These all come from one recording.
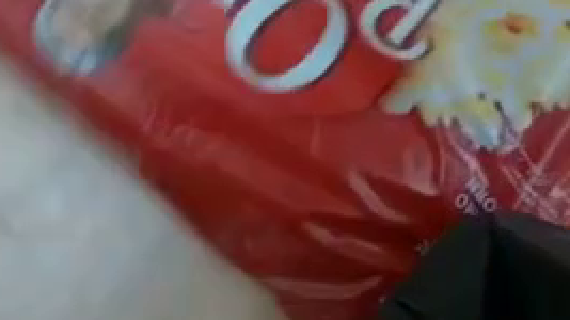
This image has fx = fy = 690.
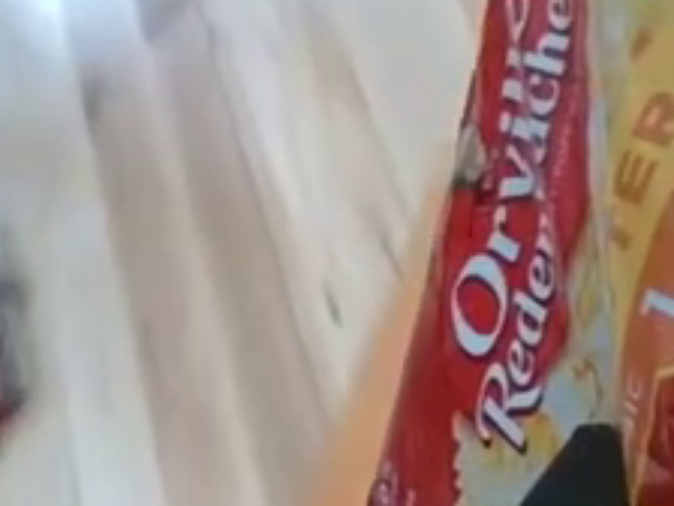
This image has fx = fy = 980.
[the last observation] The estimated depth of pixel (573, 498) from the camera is 8.1 cm.
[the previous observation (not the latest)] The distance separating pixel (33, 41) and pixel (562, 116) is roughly 8.0 cm.
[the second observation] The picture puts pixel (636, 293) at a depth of 8.7 cm.
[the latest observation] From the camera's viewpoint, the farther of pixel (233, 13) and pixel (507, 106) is pixel (233, 13).
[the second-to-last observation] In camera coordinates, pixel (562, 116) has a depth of 10.9 cm.
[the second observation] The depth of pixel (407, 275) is 29.2 cm.
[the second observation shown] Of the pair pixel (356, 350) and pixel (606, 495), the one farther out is pixel (356, 350).
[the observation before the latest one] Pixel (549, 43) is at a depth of 11.0 cm.
